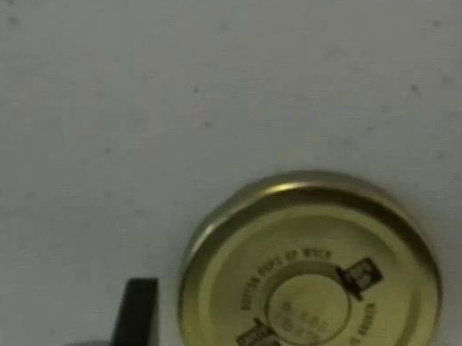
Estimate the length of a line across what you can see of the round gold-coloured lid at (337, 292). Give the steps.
Real size ~ 6.5 cm
Edge pixels: (180, 292), (440, 292)
Size in the image = 440 - 180 = 260 px
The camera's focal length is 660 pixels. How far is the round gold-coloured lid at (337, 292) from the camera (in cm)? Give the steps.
Depth = focal length * real size / size in the image = 660 * 6.5 / 260 = 16.5 cm
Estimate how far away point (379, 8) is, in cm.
14.7
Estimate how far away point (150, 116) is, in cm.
15.6
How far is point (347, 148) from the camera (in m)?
0.16
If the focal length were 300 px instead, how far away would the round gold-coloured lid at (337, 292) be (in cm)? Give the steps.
Depth = focal length * real size / size in the image = 300 * 6.5 / 260 = 7.5 cm
